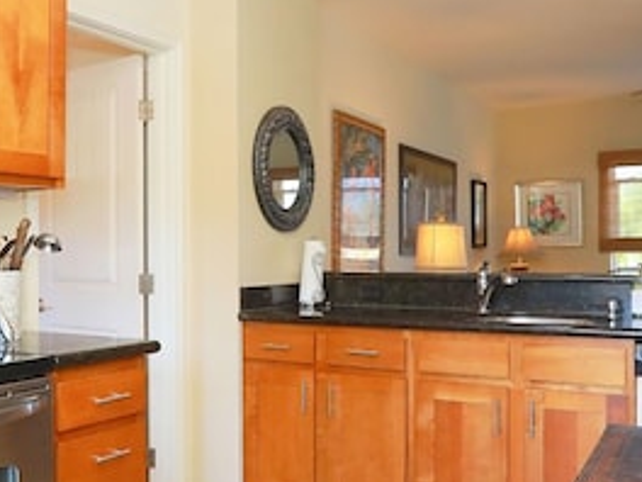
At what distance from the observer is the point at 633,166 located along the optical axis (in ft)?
26.5

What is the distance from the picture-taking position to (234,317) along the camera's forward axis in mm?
3574

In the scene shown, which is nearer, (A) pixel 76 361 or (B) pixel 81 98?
(A) pixel 76 361

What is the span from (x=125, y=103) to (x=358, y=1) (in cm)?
175

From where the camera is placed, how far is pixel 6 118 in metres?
2.21

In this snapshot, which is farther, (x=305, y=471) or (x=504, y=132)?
(x=504, y=132)

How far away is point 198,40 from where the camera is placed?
364 cm

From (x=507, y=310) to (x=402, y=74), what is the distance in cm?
262

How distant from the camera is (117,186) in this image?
3.62m

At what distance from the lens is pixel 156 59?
11.7 ft

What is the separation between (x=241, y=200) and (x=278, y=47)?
0.81 meters

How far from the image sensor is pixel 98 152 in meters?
3.67

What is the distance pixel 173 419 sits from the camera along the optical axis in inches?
139

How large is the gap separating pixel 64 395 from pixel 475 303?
7.63 feet

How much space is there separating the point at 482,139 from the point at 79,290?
17.1 ft

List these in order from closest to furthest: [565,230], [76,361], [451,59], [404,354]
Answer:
[76,361], [404,354], [451,59], [565,230]

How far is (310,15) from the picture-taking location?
427cm

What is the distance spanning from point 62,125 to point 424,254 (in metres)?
3.32

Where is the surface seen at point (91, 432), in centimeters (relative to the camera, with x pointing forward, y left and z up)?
(213, 60, -50)

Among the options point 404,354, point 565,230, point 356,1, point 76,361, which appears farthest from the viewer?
point 565,230

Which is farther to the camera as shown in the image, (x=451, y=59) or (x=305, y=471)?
(x=451, y=59)

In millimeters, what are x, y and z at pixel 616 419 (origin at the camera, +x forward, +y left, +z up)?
(3122, -977, -611)

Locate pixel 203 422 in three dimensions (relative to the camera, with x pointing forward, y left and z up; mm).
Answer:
(3634, 516, -788)
